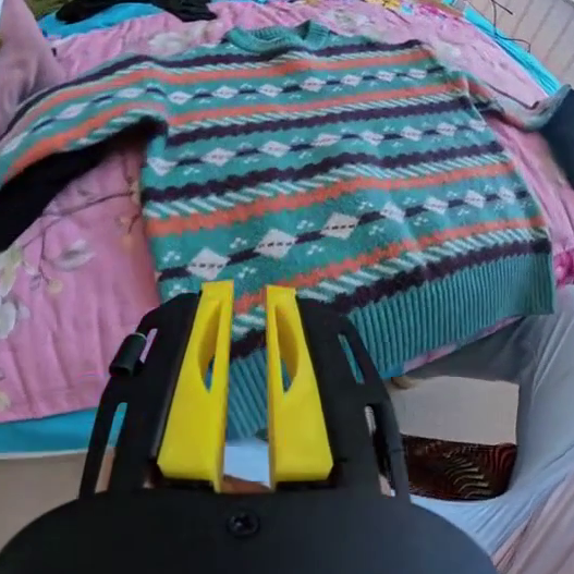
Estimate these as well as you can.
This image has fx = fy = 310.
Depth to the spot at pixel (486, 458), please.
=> 0.431 meters.
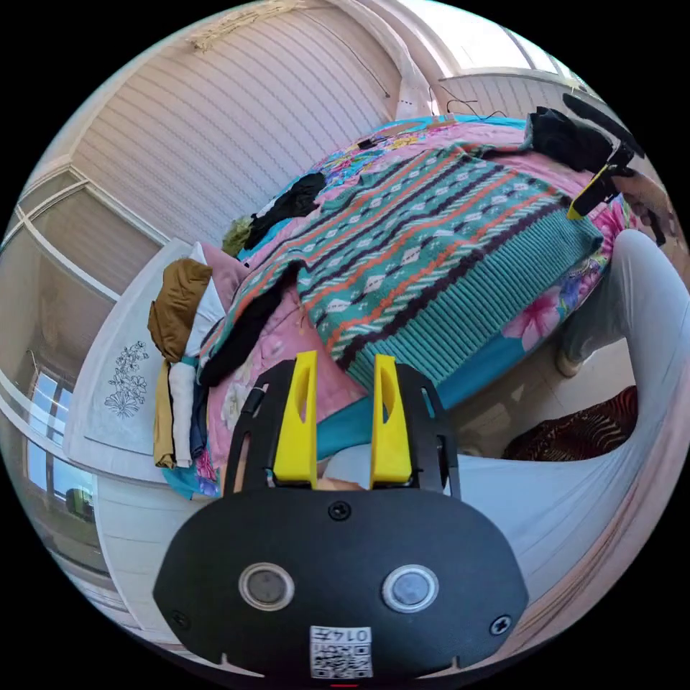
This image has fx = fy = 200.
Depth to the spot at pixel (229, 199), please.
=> 1.569 meters.
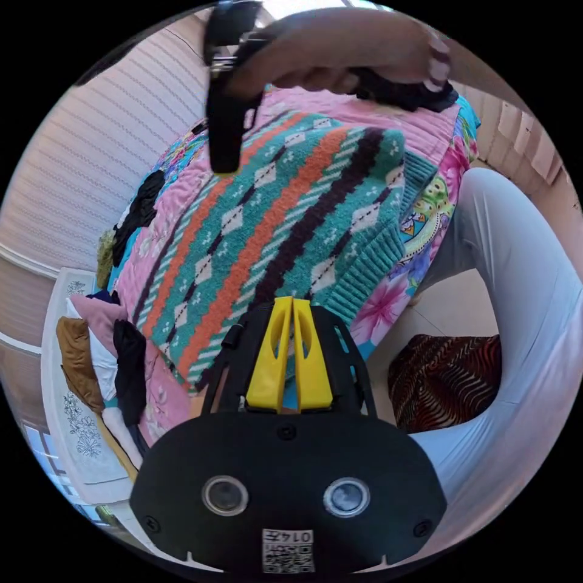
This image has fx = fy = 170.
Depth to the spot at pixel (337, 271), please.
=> 0.214 meters.
